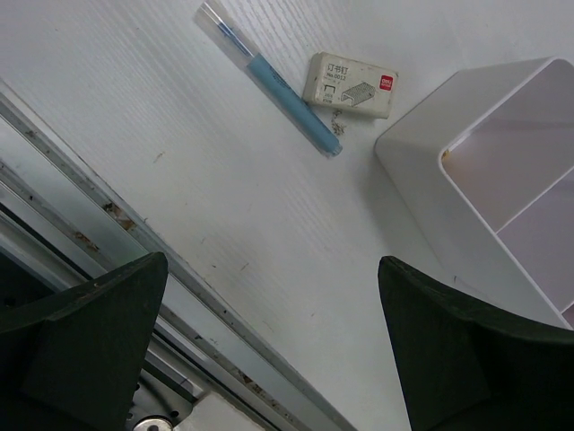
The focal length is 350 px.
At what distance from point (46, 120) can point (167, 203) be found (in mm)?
79

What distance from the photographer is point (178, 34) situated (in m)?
0.195

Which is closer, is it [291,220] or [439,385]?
[439,385]

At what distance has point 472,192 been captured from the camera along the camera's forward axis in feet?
0.711

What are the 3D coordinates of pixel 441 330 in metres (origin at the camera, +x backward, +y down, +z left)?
(-0.090, 0.029, -0.041)

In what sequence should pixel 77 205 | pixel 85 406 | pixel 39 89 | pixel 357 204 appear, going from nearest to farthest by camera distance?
pixel 85 406
pixel 39 89
pixel 77 205
pixel 357 204

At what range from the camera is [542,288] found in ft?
0.642

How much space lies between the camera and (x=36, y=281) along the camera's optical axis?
214mm

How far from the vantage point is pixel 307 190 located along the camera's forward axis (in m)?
0.244

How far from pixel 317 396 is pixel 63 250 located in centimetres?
23.5

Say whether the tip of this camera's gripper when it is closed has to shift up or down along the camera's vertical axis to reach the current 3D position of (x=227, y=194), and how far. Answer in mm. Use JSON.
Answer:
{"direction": "up", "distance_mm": 34}

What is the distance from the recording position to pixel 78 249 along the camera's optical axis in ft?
0.741

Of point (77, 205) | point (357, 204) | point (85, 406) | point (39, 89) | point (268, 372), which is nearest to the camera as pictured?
point (85, 406)

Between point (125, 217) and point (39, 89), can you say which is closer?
point (39, 89)

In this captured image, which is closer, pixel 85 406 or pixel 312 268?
pixel 85 406

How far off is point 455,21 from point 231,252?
21.9 centimetres

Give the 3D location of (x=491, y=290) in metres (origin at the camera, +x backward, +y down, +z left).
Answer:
(-0.236, 0.047, -0.141)

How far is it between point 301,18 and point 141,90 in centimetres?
10.4

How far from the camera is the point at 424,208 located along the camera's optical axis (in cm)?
24.0

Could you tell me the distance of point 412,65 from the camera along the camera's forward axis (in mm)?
236

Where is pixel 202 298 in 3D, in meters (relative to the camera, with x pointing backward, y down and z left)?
(-0.253, 0.056, 0.059)

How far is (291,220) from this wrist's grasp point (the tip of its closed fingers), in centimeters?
10.1

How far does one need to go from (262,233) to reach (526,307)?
16.9cm

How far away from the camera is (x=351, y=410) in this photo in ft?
1.061

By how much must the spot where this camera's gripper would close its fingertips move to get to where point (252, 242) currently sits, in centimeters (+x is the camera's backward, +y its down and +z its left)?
(-9.6, -0.2, 1.6)

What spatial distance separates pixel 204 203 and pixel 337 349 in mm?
169

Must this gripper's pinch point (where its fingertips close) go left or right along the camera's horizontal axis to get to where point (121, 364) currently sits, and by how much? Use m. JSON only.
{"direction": "left", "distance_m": 0.046}
